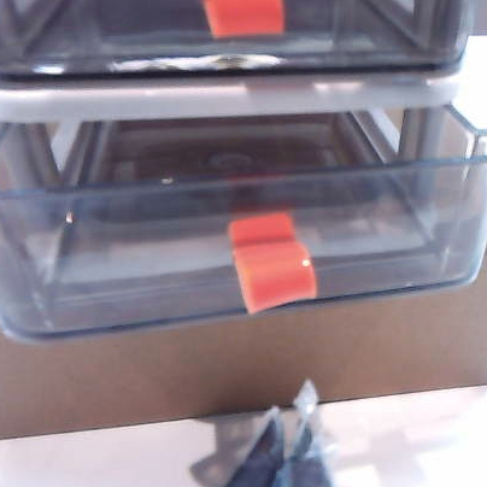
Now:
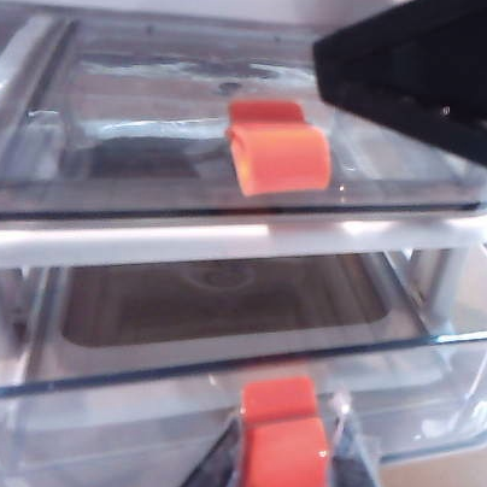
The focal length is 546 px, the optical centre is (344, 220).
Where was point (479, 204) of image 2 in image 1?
[441, 64]
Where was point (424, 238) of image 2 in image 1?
[391, 97]
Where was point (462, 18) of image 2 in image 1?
out of view
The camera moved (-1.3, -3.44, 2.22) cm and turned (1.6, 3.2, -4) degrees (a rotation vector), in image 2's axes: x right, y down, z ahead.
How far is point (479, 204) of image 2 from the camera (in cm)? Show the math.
In image 1: (441, 64)
Lens distortion: small
Without the rotation = (441, 64) rotated by (-1.6, -3.2, 4) degrees = (419, 88)
Shift in y = 88 - 204 = -116 px
Pixels from centre = 88 - 220 = -132 px
Depth = (focal length * move down - pixels from centre * move ahead) / shift = (546 * (-3.44) - (-132) * 2.22) / (-116) = (-1878.24 - (-293.04)) / (-116) = -1585.2 / (-116) = 13.7 cm
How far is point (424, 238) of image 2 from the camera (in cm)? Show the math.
In image 1: (391, 97)
Lens distortion: small
Without the rotation = (391, 97) rotated by (-1.6, -3.2, 4) degrees = (368, 116)
Shift in y = 116 - 238 = -122 px
Pixels from centre = 116 - 220 = -104 px
Depth = (focal length * move down - pixels from centre * move ahead) / shift = (546 * (-3.44) - (-104) * 2.22) / (-122) = (-1878.24 - (-230.88)) / (-122) = -1647.36 / (-122) = 13.5 cm
